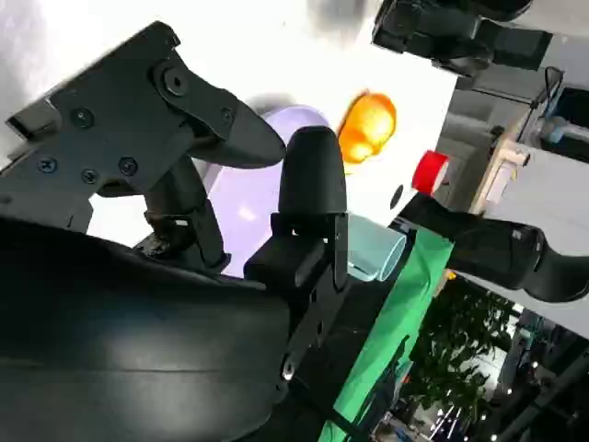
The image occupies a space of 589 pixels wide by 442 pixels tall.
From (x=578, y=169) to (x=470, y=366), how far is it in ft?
9.294

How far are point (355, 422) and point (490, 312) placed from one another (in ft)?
11.468

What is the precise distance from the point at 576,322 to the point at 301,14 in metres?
2.764

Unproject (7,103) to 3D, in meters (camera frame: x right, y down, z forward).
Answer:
(-0.127, -0.054, 0.159)

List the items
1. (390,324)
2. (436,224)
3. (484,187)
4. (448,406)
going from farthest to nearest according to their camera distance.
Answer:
(448,406) → (484,187) → (436,224) → (390,324)

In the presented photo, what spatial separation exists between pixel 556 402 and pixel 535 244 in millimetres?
3758

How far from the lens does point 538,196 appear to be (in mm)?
2002

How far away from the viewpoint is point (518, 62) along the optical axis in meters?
1.064

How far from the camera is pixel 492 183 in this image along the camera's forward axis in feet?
6.262

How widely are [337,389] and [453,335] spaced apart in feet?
11.556

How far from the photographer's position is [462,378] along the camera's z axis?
12.661ft

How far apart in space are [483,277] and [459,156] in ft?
3.327

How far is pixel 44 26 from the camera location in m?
0.157

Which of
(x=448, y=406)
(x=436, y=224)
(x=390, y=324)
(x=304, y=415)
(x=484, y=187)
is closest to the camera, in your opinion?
(x=304, y=415)

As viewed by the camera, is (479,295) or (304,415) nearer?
(304,415)

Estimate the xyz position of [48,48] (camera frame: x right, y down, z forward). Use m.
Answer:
(-0.111, -0.080, 0.161)

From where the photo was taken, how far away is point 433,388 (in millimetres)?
3871

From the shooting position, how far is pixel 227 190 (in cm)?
29.8

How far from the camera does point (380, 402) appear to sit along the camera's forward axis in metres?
1.226

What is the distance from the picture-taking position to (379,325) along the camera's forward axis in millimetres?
994

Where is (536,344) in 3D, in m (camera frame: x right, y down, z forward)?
(2.745, 1.375, 4.060)

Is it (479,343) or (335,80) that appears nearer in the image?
(335,80)

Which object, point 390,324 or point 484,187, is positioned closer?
point 390,324
